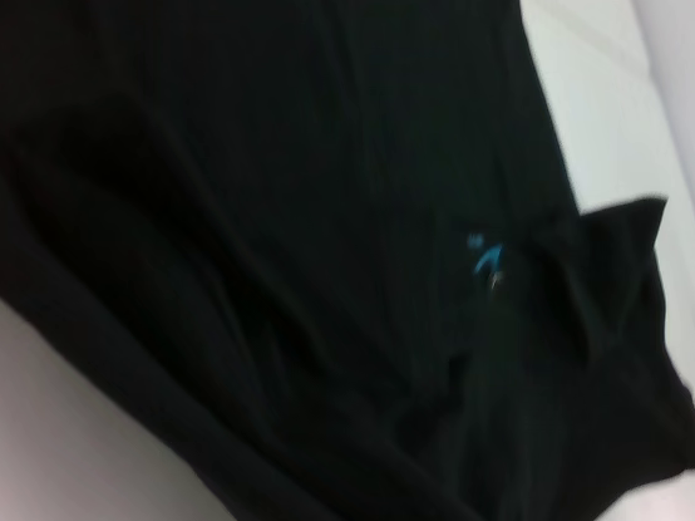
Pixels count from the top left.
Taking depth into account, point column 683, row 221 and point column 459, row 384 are 58.4cm apart.
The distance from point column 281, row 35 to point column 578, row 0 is 51.5cm.
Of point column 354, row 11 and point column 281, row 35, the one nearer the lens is point column 281, row 35.
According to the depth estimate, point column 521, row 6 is 61.8cm from the camera.
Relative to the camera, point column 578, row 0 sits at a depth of 76.0cm.
